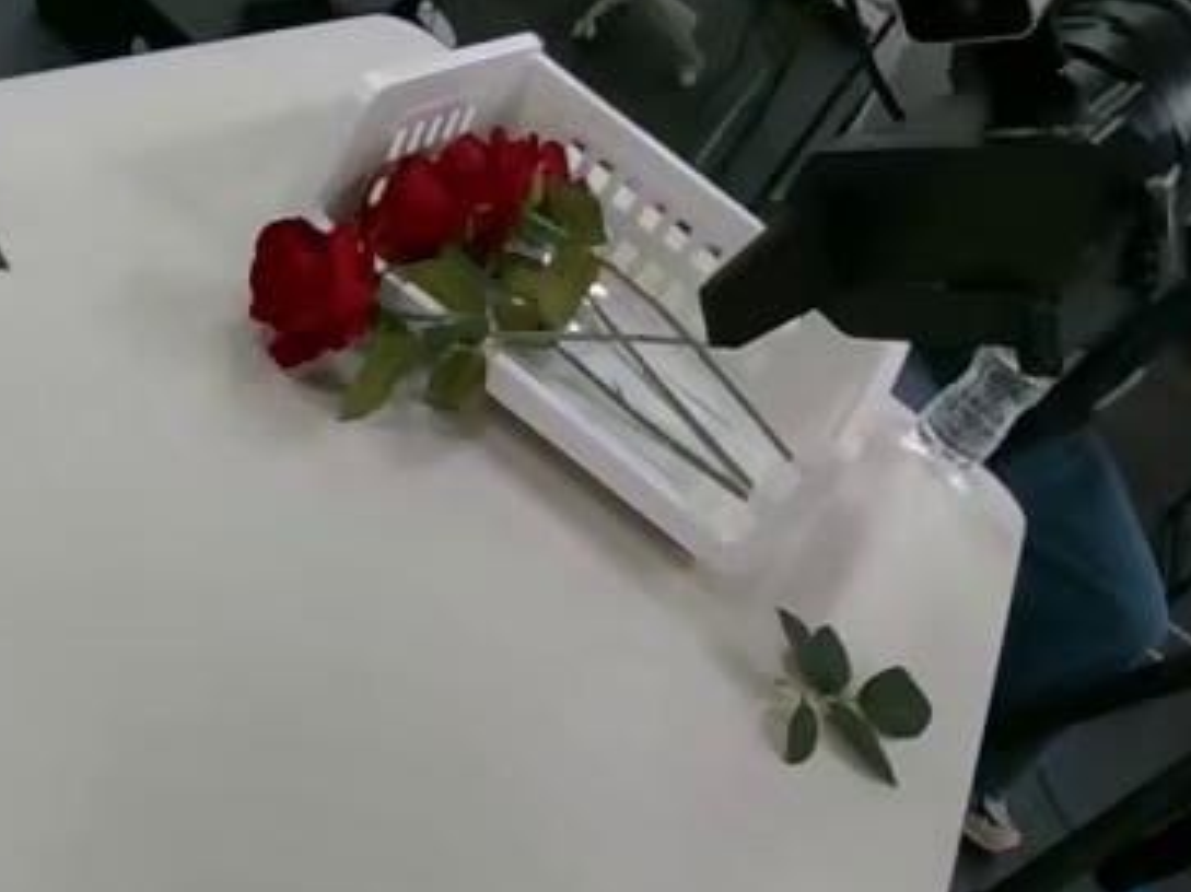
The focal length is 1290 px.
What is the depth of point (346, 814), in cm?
53.5
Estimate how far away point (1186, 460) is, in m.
3.915
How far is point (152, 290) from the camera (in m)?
0.710
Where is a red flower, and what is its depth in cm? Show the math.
Position in the image: (313, 286)
Edges: (313, 224), (313, 359)
Size in the image = 359 − 224 = 135 px
Real size ≈ 7.2 cm
Distance = focal length × real size ÷ size in the image = 1290 × 7.2 ÷ 135 = 68.8 cm
